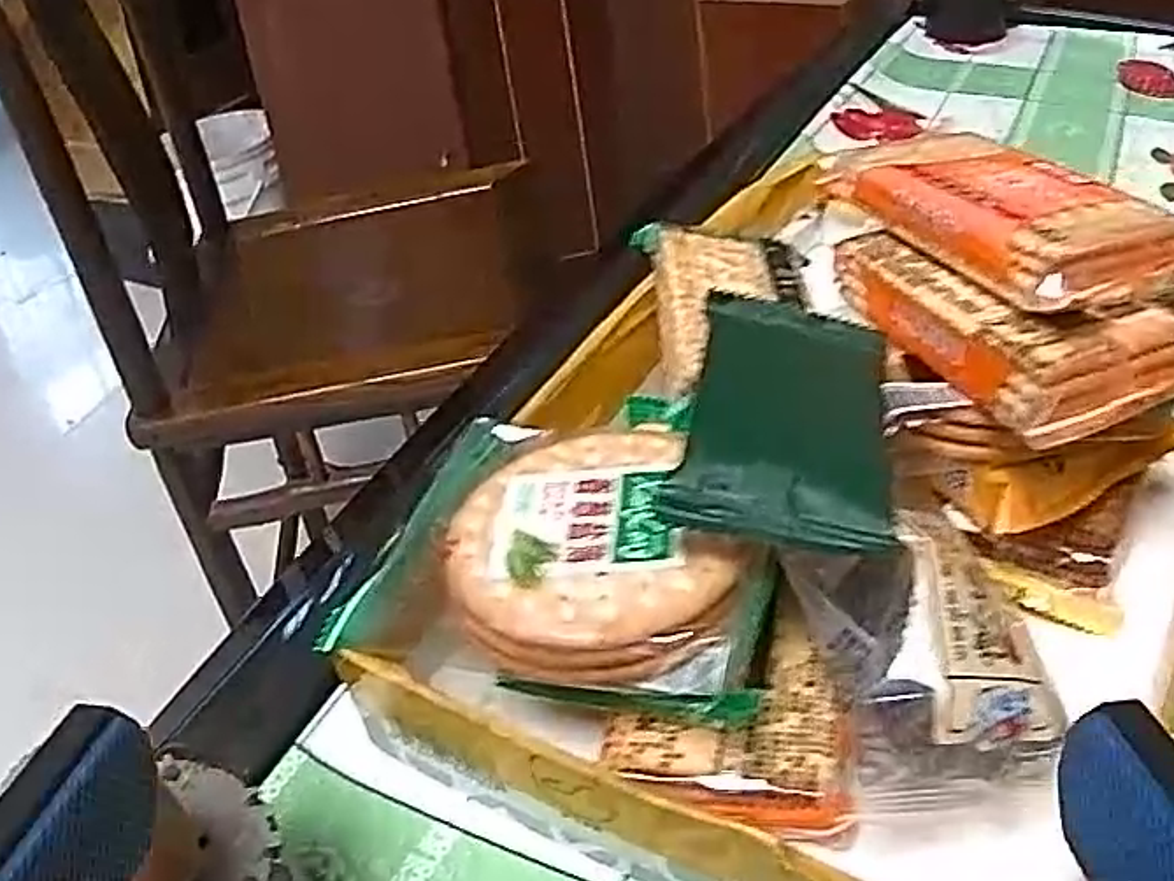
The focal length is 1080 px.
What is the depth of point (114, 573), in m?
1.495
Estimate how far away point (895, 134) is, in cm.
56.3
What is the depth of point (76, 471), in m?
1.729
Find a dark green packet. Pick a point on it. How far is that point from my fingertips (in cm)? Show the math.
Where the fingertips would meet: at (601, 678), depth ≈ 13.1 cm
Dark green packet: at (790, 460), depth ≈ 23.7 cm
Ahead = object depth - fingertip depth = 23.7 - 13.1 = 10.6 cm
Right of the fingertips ≈ 4.2 cm
Down from the fingertips ≈ -2.1 cm
Straight-line distance = √(ahead² + right² + down²) = √(10.6² + 4.2² + (-2.1)²) = 11.6 cm
